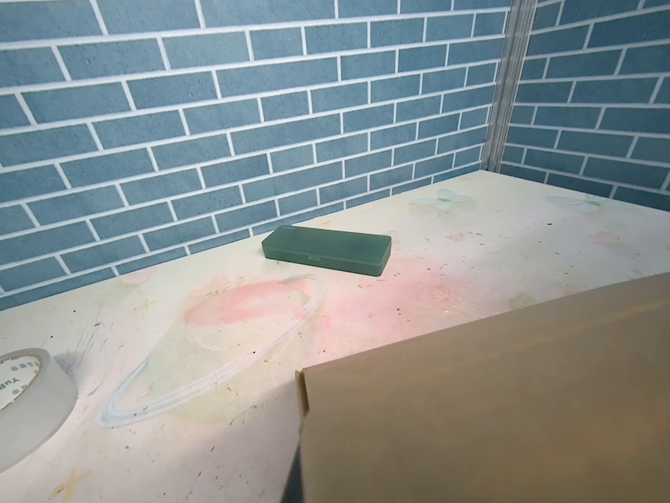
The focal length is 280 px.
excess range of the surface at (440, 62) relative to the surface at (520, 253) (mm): 216
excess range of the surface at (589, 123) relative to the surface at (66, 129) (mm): 225
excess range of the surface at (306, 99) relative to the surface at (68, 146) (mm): 134
